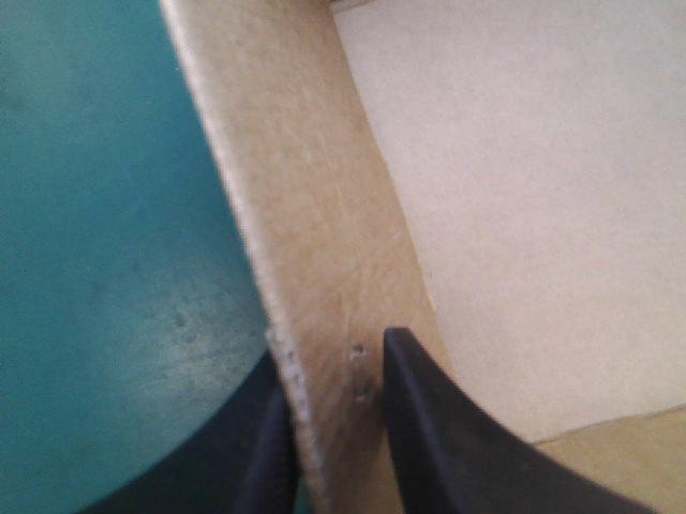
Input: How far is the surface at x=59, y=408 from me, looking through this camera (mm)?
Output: 219
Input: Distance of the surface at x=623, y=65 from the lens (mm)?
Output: 180
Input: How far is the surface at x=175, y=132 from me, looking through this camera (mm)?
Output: 199
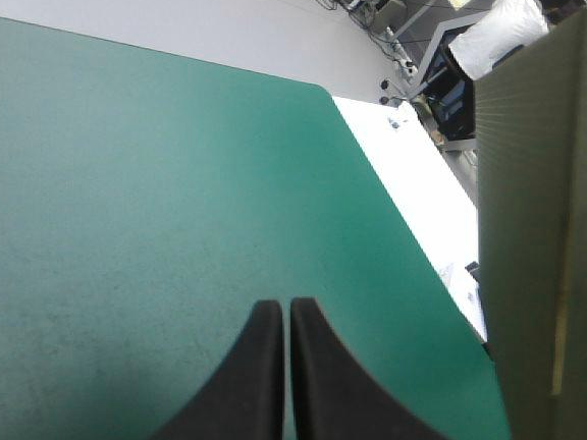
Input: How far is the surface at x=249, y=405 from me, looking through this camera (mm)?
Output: 75
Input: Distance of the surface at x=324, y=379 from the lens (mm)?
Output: 82
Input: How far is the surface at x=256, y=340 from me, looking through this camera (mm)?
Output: 95
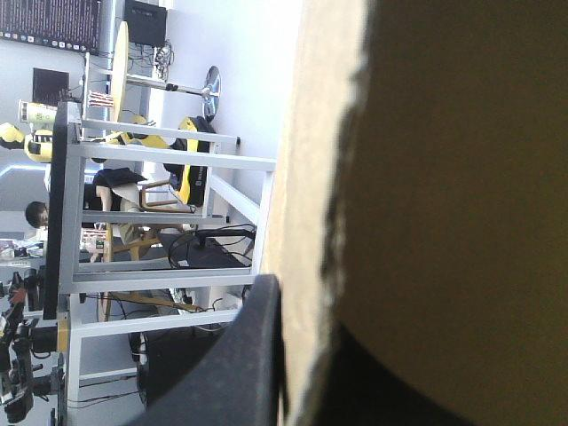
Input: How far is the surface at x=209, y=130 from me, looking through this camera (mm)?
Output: 3472
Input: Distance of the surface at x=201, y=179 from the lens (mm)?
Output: 3297
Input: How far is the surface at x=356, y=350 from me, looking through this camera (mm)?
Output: 79
